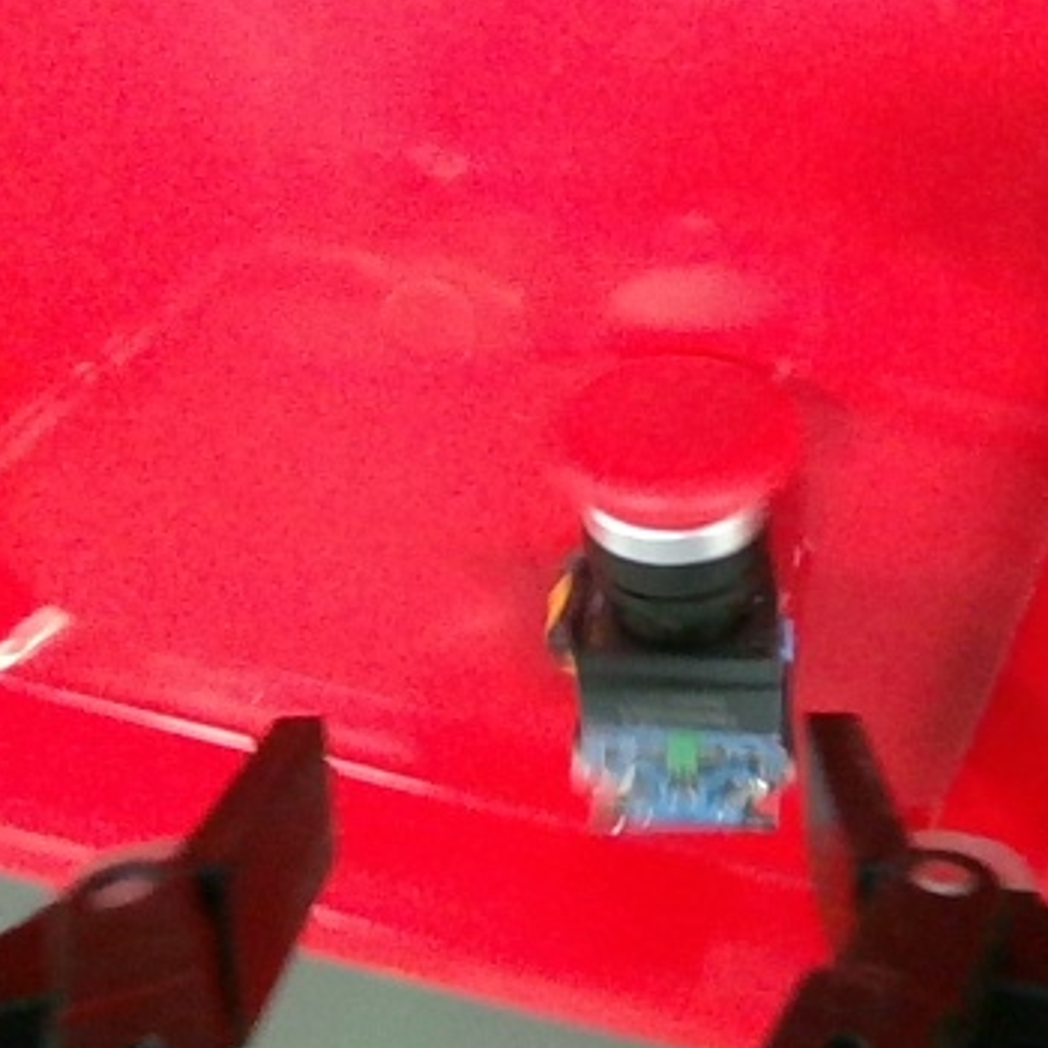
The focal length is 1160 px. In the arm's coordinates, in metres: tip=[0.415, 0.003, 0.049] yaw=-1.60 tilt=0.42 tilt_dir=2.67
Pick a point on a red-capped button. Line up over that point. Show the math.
Red-capped button: at (681, 546)
Where the gripper would land: (606, 689)
Gap right in the picture: about 0.011 m
Gap up in the picture: about 0.026 m
Picture right, in the arm's axes = (cos(yaw), sin(yaw)) = (cos(-1.60), sin(-1.60)) = (-0.029, -1.000)
Picture up, in the arm's axes = (-sin(yaw), cos(yaw)) = (1.000, -0.029)
Move = gap right * picture right + gap up * picture up = 0.011 * (-0.029, -1.000) + 0.026 * (1.000, -0.029) = (0.026, -0.012) m
New position = tip + move = (0.415, 0.003) + (0.026, -0.012) = (0.441, -0.009) m
Length of the move = sqrt(0.026^2 + (-0.012)^2) = 0.029 m
Lined up before moving (within 0.02 m)? 0.029 >= 0.02, so no
